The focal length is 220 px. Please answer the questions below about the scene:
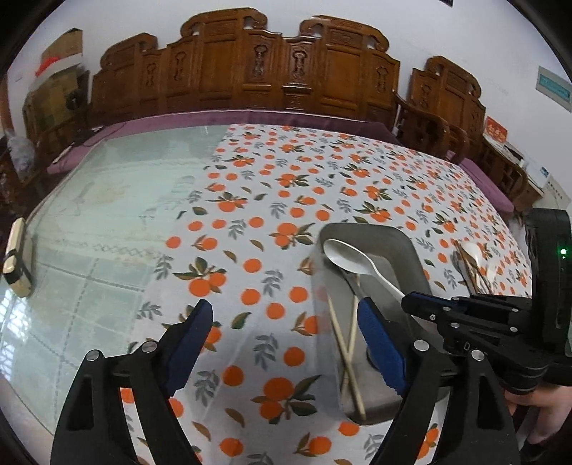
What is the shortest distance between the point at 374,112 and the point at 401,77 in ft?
1.15

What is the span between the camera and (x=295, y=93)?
3.315 feet

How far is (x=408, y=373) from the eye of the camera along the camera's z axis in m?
0.06

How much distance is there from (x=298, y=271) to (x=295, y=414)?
16.4cm

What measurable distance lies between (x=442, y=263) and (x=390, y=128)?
3.638 ft

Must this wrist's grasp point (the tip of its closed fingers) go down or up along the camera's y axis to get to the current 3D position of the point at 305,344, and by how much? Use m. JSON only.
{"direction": "down", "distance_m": 0.068}

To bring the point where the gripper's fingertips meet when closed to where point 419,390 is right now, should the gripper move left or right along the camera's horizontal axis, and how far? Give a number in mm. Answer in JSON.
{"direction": "right", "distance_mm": 43}

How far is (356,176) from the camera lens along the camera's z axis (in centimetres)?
42.7

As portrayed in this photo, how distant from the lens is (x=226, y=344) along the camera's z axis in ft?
0.65

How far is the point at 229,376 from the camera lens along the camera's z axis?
17.6 cm

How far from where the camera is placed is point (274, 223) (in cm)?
31.3

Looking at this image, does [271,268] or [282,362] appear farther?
[271,268]

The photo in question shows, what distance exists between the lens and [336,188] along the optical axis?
385mm

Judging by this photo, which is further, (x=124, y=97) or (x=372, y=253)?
(x=124, y=97)

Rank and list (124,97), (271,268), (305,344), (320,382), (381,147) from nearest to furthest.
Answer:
1. (320,382)
2. (305,344)
3. (271,268)
4. (381,147)
5. (124,97)

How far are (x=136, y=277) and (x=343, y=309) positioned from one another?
25.9 centimetres

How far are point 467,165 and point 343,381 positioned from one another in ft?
4.67

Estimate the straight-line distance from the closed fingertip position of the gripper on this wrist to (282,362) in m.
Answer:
0.10

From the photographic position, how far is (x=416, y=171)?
19.56 inches

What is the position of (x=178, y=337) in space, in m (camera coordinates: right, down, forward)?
(-0.045, 0.040, 0.079)

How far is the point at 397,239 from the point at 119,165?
0.62 meters

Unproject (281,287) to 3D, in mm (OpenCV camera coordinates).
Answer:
(-4, 50, 247)

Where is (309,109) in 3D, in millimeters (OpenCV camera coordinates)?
(132, -746, 1061)

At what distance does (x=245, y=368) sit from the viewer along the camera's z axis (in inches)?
7.25

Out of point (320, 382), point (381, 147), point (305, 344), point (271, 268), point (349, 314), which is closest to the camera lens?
point (320, 382)

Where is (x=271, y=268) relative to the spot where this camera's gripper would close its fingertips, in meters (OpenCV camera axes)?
(-0.017, -0.005, 0.133)

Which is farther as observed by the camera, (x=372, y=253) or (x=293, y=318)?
(x=372, y=253)
